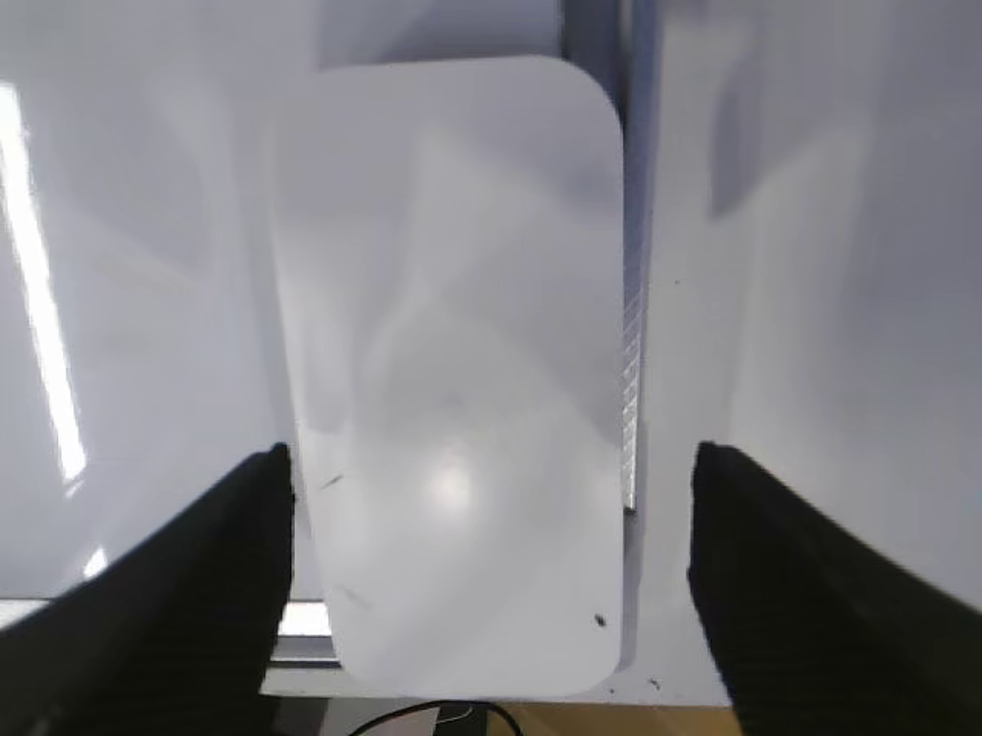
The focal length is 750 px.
the eraser measured width (mm) ... 59
